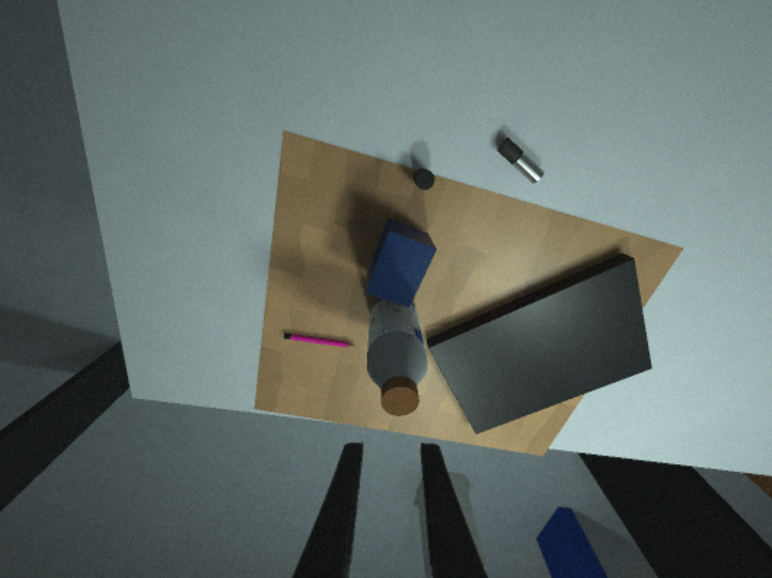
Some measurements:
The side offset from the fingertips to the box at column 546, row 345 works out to 7.3 inches to the right.
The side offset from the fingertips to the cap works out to 1.1 inches to the right.
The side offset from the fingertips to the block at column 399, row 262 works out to 0.2 inches to the right.
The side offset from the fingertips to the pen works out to 3.6 inches to the left.
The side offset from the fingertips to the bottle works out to 0.1 inches to the right.
